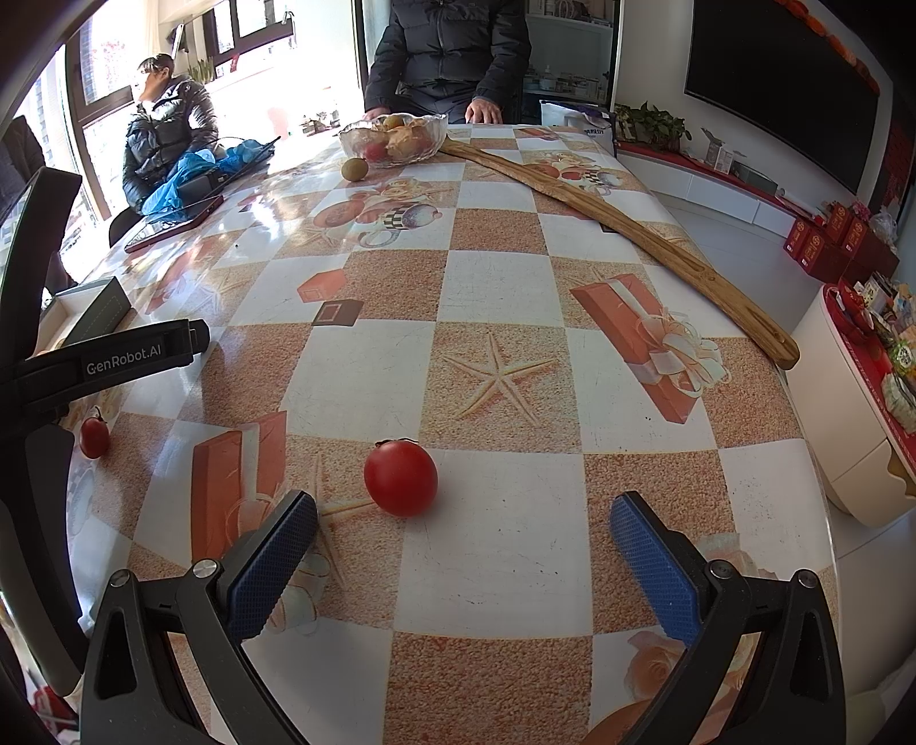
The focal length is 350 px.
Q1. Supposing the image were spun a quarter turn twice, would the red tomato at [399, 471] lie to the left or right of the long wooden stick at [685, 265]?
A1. right

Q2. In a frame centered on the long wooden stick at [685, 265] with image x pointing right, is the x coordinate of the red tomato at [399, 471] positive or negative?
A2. negative

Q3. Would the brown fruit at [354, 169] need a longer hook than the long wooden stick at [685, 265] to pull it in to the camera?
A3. yes

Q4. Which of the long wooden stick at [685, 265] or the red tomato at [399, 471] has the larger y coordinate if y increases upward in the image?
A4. the long wooden stick

